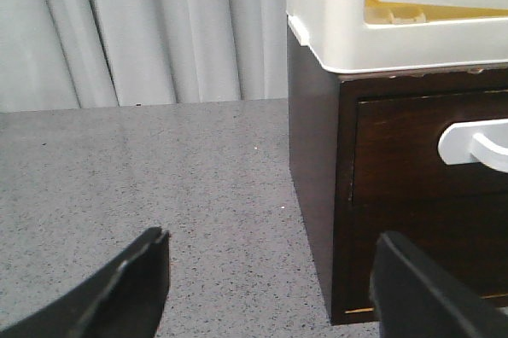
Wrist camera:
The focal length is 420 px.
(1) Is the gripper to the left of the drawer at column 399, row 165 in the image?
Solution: yes
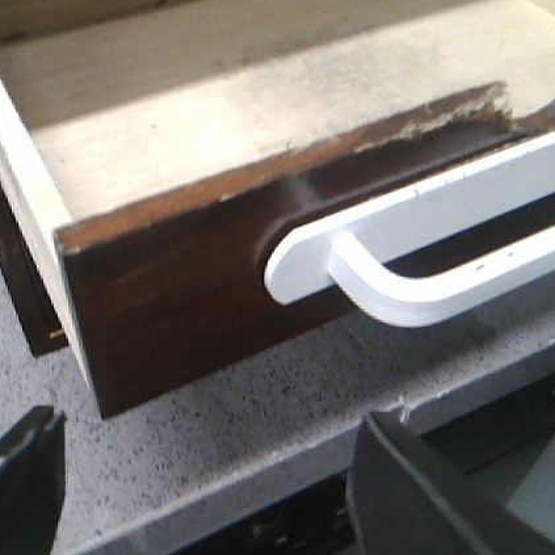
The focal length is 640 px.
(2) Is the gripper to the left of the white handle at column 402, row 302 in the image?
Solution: yes
